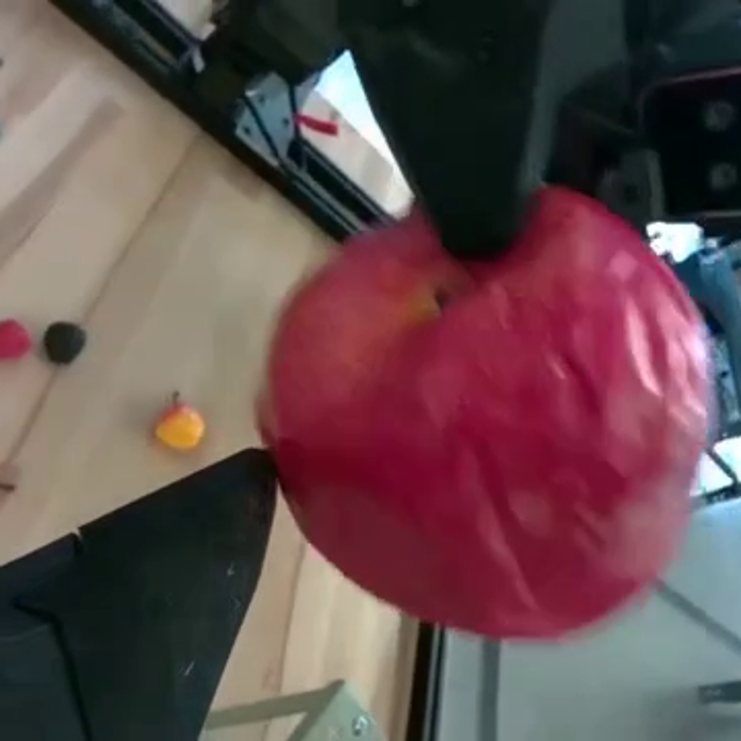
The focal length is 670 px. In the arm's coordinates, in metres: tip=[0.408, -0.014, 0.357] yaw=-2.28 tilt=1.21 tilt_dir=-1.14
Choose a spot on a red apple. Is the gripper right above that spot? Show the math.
Red apple: pixel (486, 420)
Where the gripper would land: (537, 479)
Error right in the image ≈ -0.022 m
Error up in the image ≈ -0.003 m
Image right, in the arm's axes = (cos(yaw), sin(yaw)) = (cos(-2.28), sin(-2.28)) = (-0.651, -0.759)
Image up, in the arm's axes = (-sin(yaw), cos(yaw)) = (0.759, -0.651)
Move = error right × image right + error up × image up = -0.022 × (-0.651, -0.759) + (-0.003) × (0.759, -0.651) = (0.012, 0.019) m
Goal = tip + move = (0.408, -0.014) + (0.012, 0.019) = (0.420, 0.005) m
Length of the move = √(0.012² + 0.019²) = 0.022 m
Lined up (within 0.02 m)? 0.022 ≥ 0.02, so no
